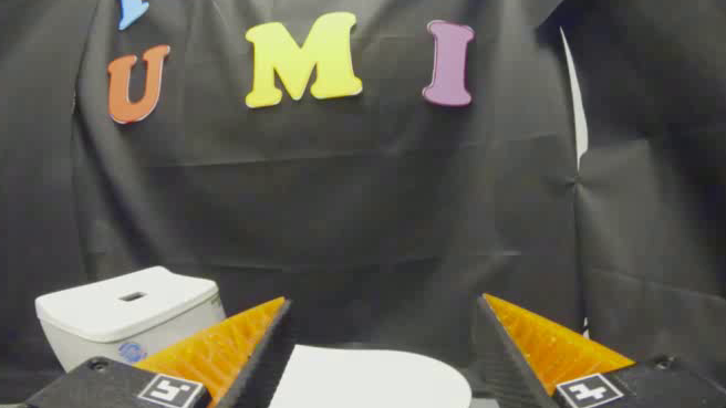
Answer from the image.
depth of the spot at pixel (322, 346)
I'd say 1236 millimetres.
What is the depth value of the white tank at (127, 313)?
It's about 440 millimetres away.
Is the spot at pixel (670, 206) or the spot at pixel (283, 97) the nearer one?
It's the spot at pixel (670, 206).
